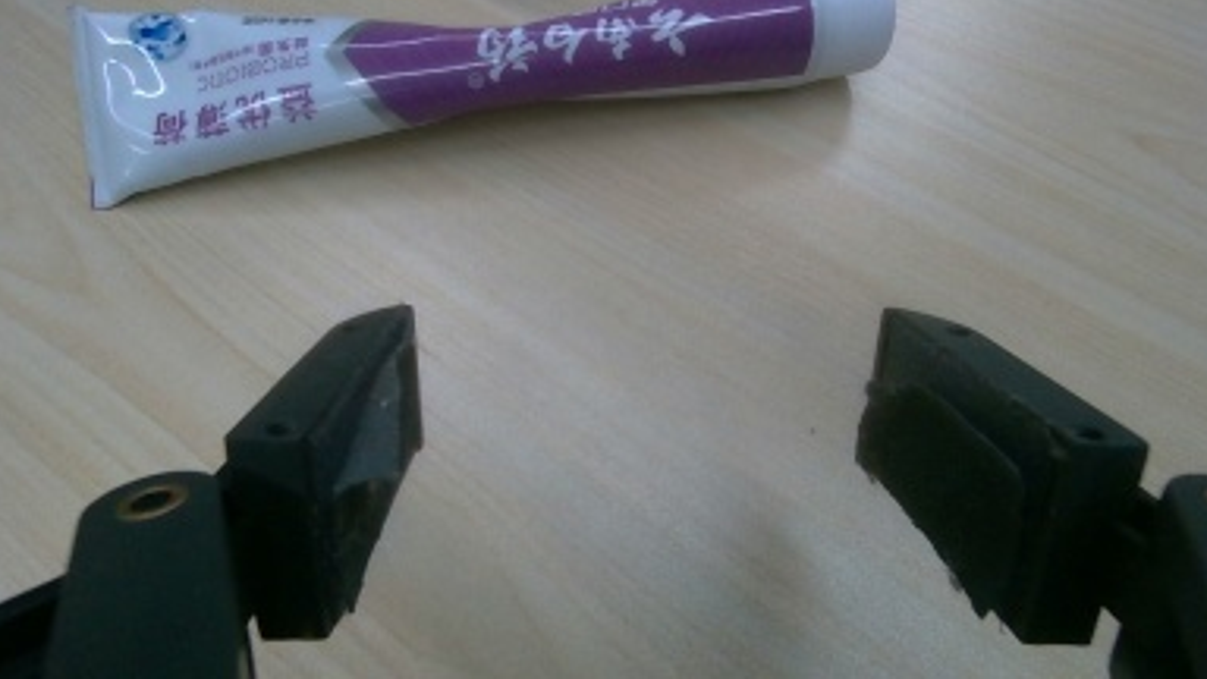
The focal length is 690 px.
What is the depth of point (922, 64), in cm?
19.5
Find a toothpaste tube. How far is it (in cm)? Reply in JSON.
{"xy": [218, 89], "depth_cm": 15.5}
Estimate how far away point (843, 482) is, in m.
0.133
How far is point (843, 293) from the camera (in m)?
0.155
